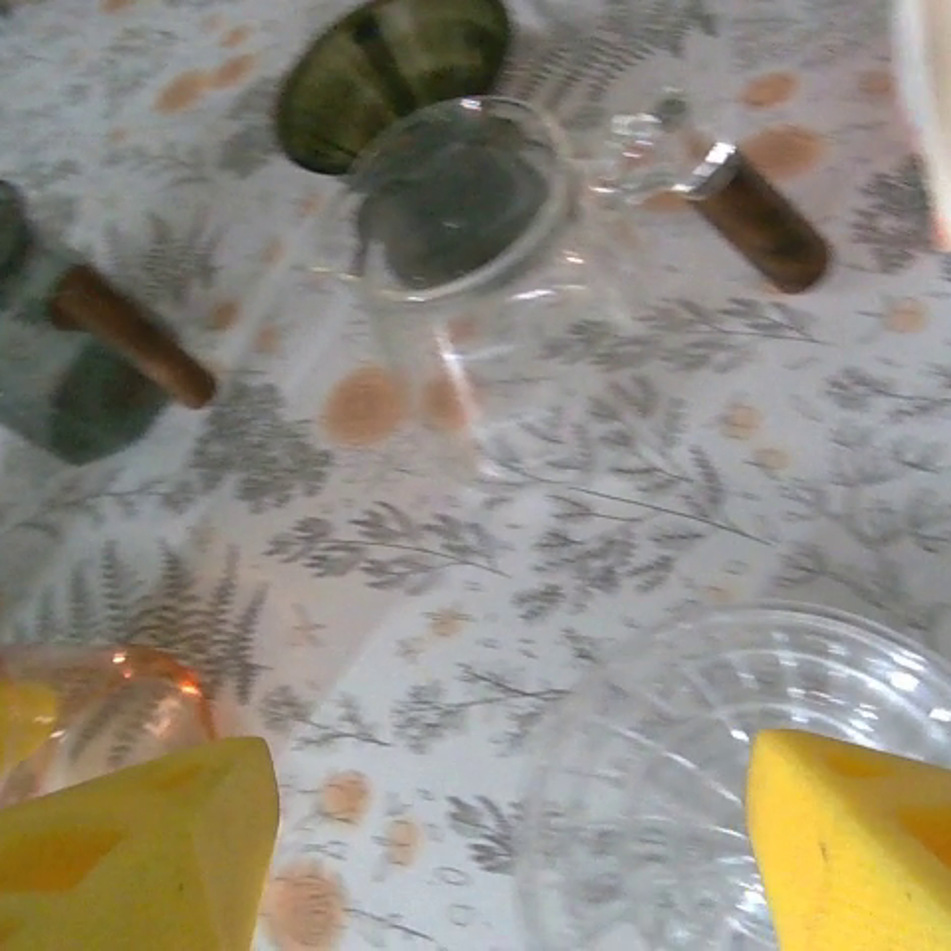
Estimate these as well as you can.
- If the photo were rotated 360 degrees, which side would the wooden handle at (763, 218) end up on, left or right?
= right
- Suppose the wooden handle at (763, 218) is dragged straight away from the brown handle at (135, 337). Which way does it move in the camera's view, left or right?
= right
